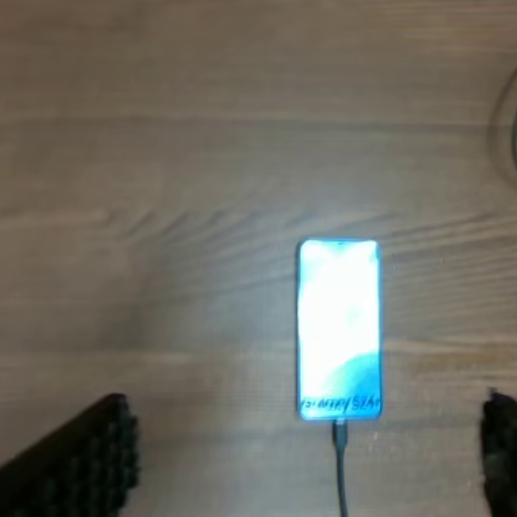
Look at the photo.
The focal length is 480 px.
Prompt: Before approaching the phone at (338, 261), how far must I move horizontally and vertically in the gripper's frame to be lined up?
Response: You'd move 3.6 centimetres right and 12.7 centimetres down.

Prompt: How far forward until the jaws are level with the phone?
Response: About 31.7 centimetres, forward only.

